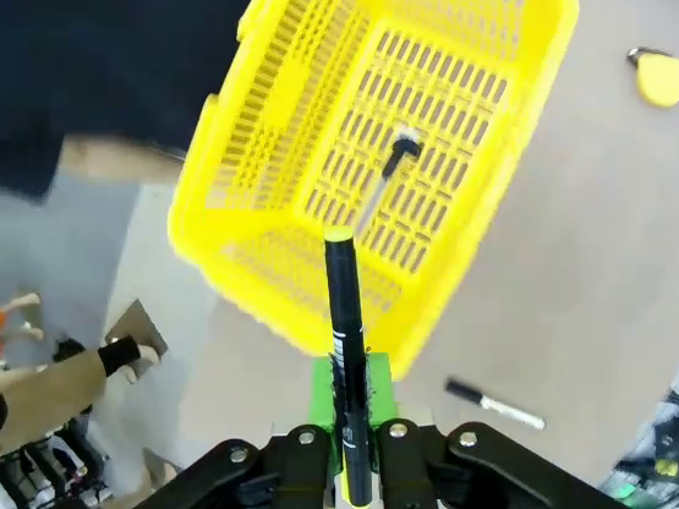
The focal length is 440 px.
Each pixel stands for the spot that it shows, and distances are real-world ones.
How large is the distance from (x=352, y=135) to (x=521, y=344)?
0.326 metres

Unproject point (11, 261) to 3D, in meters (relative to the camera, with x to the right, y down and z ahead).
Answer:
(-2.161, 0.033, 2.357)

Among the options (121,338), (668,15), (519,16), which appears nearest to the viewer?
(519,16)

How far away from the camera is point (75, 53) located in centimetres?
38.6

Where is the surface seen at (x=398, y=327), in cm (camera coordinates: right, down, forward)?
(5.3, 6.6, 39.5)

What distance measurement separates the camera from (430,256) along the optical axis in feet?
1.669

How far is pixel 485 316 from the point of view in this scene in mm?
503

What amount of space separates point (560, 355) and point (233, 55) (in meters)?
0.574

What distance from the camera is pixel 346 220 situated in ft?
1.780

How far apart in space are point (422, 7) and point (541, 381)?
1.486 ft

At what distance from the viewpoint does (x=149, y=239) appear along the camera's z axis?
183.7cm

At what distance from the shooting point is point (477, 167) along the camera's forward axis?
477 mm

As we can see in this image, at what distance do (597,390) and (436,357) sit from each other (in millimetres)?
212

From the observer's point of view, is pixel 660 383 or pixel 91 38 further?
pixel 660 383

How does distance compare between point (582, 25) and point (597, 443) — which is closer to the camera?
point (582, 25)

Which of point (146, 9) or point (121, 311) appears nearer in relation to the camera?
point (146, 9)

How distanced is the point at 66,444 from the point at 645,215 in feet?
9.668

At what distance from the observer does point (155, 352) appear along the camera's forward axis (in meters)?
1.892

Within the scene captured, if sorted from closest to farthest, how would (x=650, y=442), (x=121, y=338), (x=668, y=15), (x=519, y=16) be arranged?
(x=519, y=16) < (x=668, y=15) < (x=650, y=442) < (x=121, y=338)

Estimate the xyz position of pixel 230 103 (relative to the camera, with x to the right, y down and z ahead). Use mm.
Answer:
(-100, -140, 384)

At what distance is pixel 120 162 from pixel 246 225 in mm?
297

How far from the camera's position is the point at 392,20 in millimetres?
489

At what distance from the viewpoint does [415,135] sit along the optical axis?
499 mm
